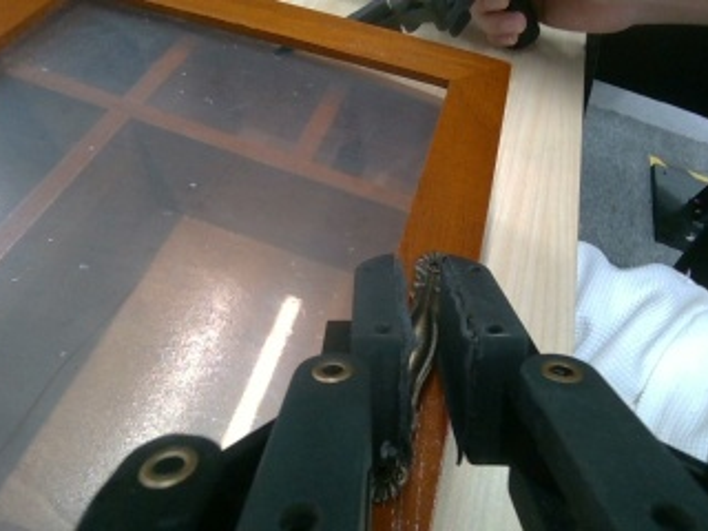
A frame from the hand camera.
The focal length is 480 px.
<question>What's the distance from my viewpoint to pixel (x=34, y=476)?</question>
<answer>13.5cm</answer>
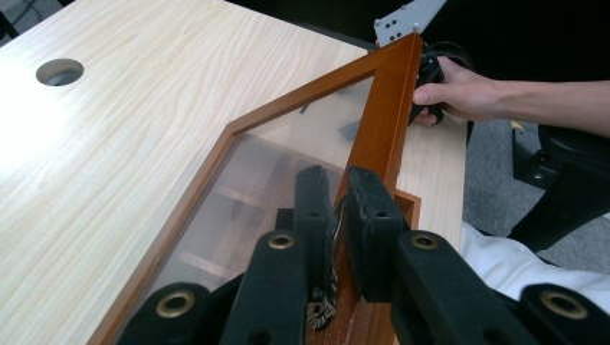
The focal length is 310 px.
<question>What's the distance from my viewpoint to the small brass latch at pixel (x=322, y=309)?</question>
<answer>8.6cm</answer>
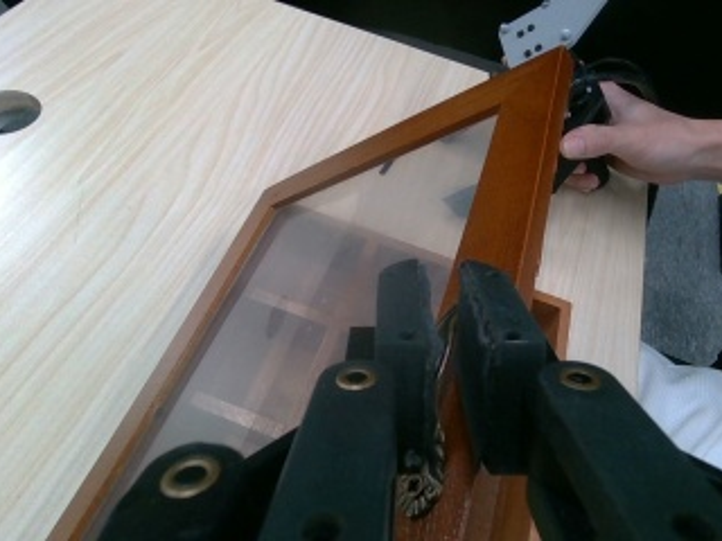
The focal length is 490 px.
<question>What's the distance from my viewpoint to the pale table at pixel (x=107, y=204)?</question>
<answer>36.3cm</answer>
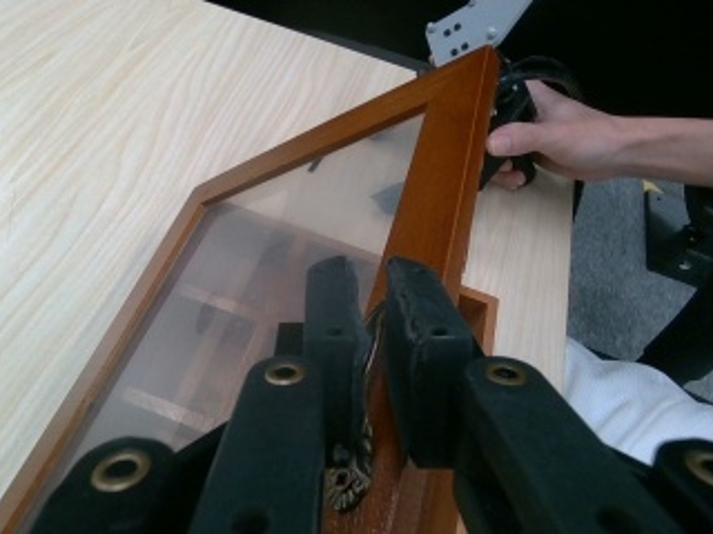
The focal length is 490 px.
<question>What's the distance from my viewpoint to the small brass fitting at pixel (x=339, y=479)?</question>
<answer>8.6cm</answer>
